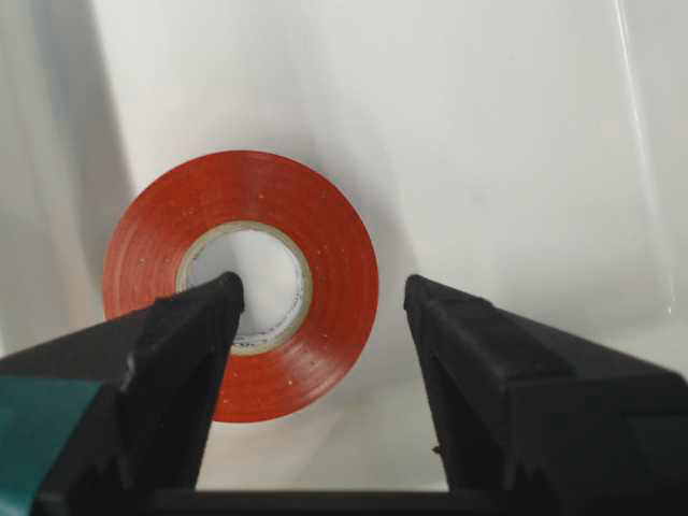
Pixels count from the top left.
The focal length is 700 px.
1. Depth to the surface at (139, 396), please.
8.9 cm.
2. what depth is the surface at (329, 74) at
Roughly 21.2 cm from the viewpoint.
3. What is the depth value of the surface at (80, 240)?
20.2 cm or so.
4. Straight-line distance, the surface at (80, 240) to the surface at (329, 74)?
Best guess: 8.9 cm.
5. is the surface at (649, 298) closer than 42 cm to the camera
Yes
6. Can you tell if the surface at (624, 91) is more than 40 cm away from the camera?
No
